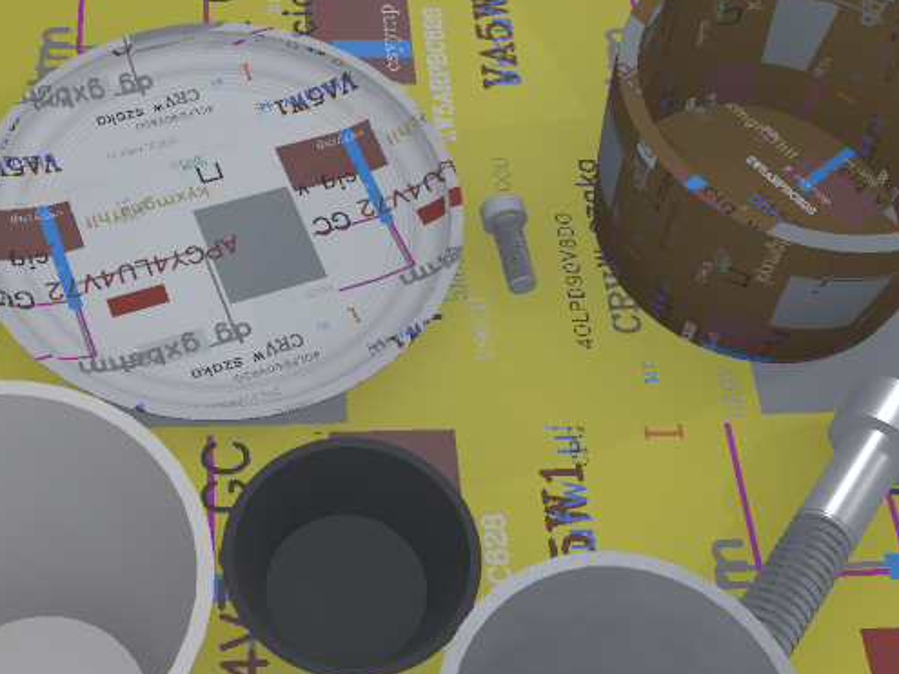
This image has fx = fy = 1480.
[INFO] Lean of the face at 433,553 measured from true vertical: 20 deg
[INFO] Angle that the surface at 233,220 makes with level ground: 0 deg
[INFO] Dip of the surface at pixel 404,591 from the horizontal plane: 0 deg
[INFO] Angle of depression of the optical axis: 57 deg
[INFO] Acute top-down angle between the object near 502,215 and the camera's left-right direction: 79 deg
